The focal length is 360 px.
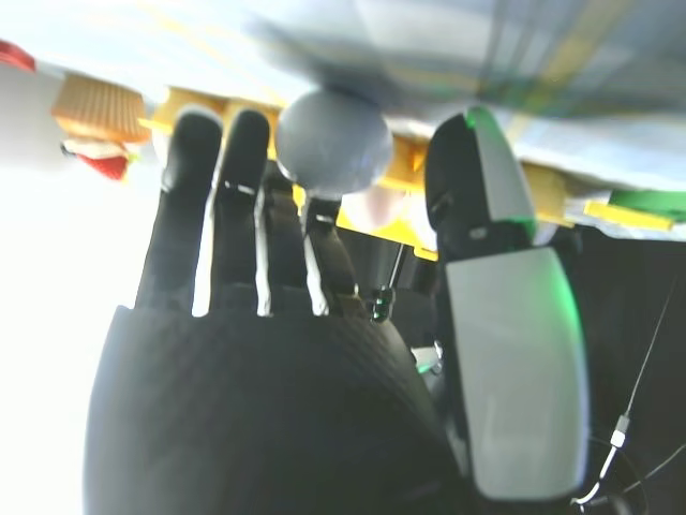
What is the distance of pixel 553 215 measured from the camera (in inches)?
7.44

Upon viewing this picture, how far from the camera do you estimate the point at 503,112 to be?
0.12m

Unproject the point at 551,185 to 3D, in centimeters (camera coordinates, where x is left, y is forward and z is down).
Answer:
(-10.8, 19.3, -5.3)

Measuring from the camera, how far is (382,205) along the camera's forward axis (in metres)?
0.22

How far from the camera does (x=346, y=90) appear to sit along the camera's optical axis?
0.15 metres

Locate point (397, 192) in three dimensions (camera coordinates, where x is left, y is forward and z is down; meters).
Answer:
(-0.026, 0.220, -0.056)

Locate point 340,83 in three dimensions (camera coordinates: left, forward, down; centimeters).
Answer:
(0.5, 13.8, -7.8)

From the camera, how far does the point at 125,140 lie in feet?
0.97

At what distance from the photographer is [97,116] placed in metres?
0.27

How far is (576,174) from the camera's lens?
18.9 cm

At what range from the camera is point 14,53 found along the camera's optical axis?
0.686 feet

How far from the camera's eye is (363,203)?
0.22 metres
